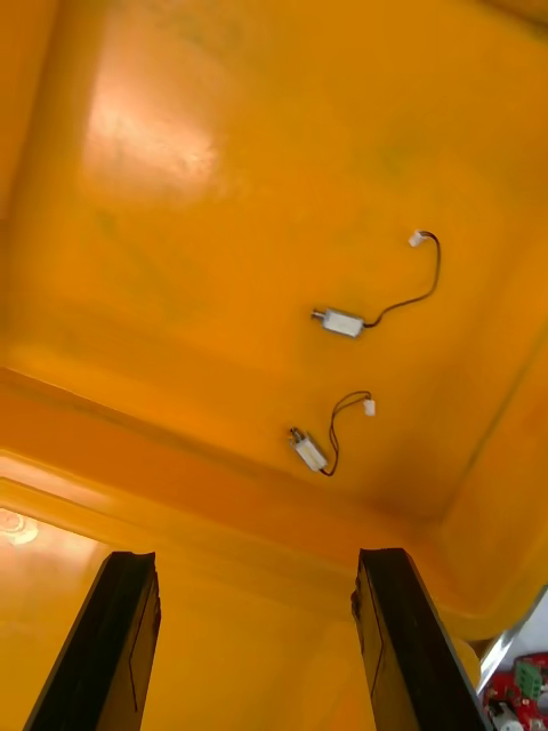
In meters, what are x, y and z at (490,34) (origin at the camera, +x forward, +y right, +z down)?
(0.219, 0.112, -0.158)

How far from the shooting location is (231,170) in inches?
9.20

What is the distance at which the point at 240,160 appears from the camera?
0.763 ft

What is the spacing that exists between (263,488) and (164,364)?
91 millimetres

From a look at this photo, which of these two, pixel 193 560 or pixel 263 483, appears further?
pixel 263 483

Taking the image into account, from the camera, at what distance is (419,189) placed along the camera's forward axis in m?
0.24

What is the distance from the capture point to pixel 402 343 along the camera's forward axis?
25.6 centimetres

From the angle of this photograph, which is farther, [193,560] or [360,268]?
[360,268]

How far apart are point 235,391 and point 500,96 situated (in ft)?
0.68

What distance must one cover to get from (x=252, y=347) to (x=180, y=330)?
0.137 feet

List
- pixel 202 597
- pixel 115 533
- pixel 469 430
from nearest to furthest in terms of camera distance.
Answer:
pixel 115 533 → pixel 469 430 → pixel 202 597

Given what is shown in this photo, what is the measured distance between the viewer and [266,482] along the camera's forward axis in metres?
0.27

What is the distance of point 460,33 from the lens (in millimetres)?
219

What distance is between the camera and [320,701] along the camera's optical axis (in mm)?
317

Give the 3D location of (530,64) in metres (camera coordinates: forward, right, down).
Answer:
(0.223, 0.134, -0.146)

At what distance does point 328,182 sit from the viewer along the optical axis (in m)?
0.23

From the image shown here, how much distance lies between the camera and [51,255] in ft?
0.80

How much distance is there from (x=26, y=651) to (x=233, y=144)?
0.36 metres

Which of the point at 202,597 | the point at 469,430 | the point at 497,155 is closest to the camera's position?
the point at 497,155

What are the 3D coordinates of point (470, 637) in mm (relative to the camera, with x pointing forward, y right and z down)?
(224, 105, 143)

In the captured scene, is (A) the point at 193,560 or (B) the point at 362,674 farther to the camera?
(B) the point at 362,674

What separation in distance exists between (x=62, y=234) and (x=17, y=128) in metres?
0.05

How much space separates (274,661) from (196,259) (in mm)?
276
